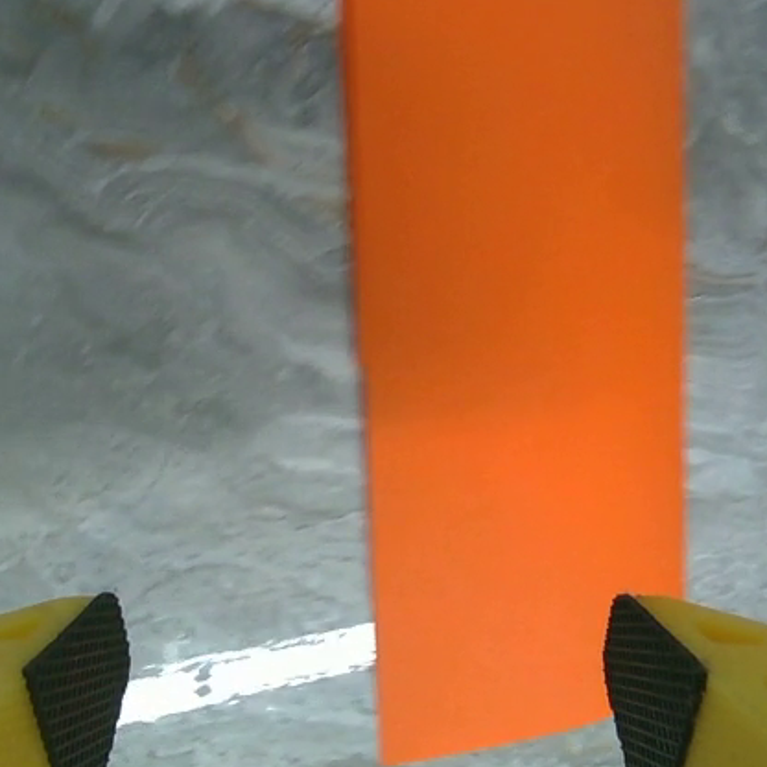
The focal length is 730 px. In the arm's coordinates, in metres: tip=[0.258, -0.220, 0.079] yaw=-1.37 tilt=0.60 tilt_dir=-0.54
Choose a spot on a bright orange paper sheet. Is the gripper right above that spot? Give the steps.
Bright orange paper sheet: pixel (513, 82)
Spot straight below the gripper: (230, 521)
Offset right in the image ≈ 0.070 m
Offset up in the image ≈ 0.103 m
Image right, in the arm's axes = (cos(yaw), sin(yaw)) = (cos(-1.37), sin(-1.37)) = (0.199, -0.980)
Image up, in the arm's axes = (-sin(yaw), cos(yaw)) = (0.980, 0.199)
Move = offset right × image right + offset up × image up = 0.070 × (0.199, -0.980) + 0.103 × (0.980, 0.199) = (0.115, -0.048) m
Target = tip + move = (0.258, -0.220) + (0.115, -0.048) = (0.373, -0.268) m
Length of the move = √(0.115² + (-0.048)²) = 0.125 m
Lined up (within 0.02 m)? 0.125 ≥ 0.02, so no
